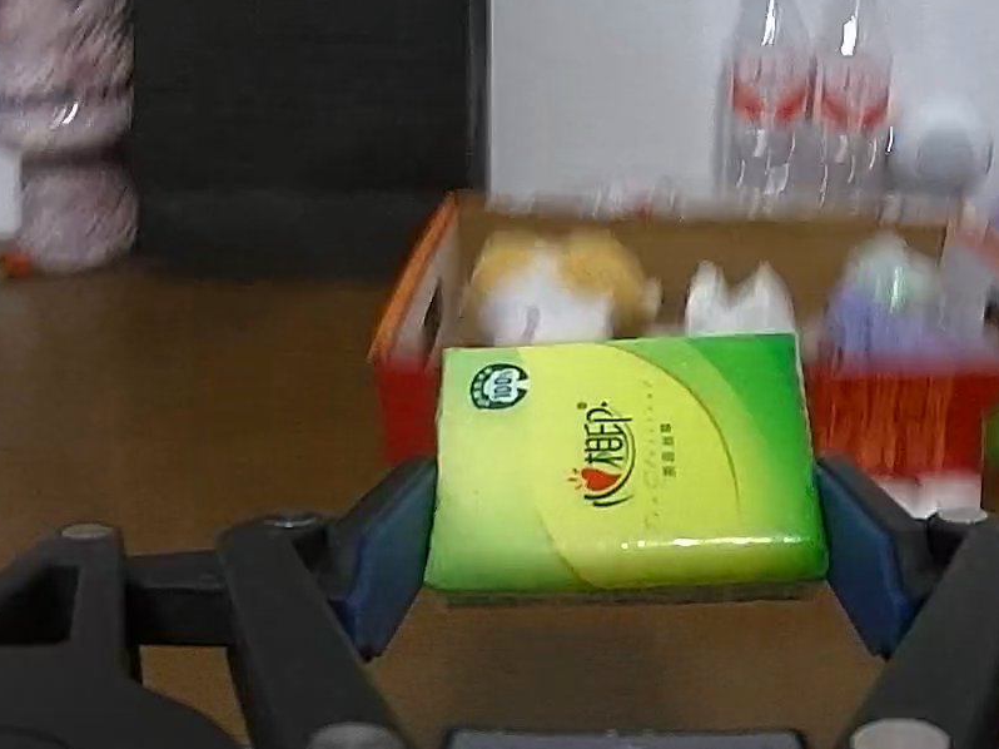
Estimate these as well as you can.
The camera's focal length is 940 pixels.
Prompt: Imagine walking toward the camera from a point far beyond both objects along its line of sight. Which would you reach first, the green tissue pack or the yellow-white plush toy?
Response: The yellow-white plush toy

Prompt: Would turning the camera right reduce the error in centring the orange cardboard box near 937,421?
Response: Yes

